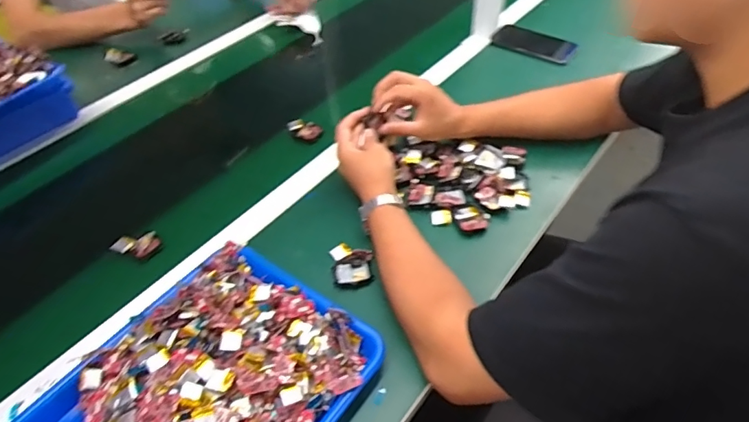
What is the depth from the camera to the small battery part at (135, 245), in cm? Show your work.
Opposite edges: (110, 250), (161, 241)
Physical span across the view ~ 7.0 cm
Span in the image = sqrt((161 - 110)**2 + (250 - 241)**2) = 52 px
Focal length ~ 500 px
Depth = focal length * physical span / span in the image = 500 * 7.0 / 52 = 67.3 cm
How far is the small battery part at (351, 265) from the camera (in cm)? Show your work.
Opposite edges: (344, 242), (344, 288)
Physical span across the view ~ 5.7 cm
Span in the image = 288 - 242 = 46 px
Depth = focal length * physical span / span in the image = 500 * 5.7 / 46 = 62.0 cm
